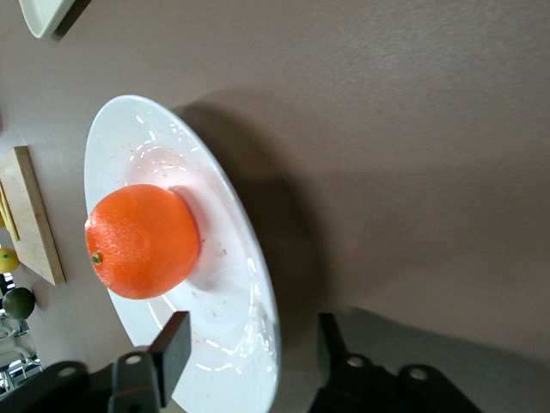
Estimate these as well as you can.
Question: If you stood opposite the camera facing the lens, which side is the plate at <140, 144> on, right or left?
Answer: right

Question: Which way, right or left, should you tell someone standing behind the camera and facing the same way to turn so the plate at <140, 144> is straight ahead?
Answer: left

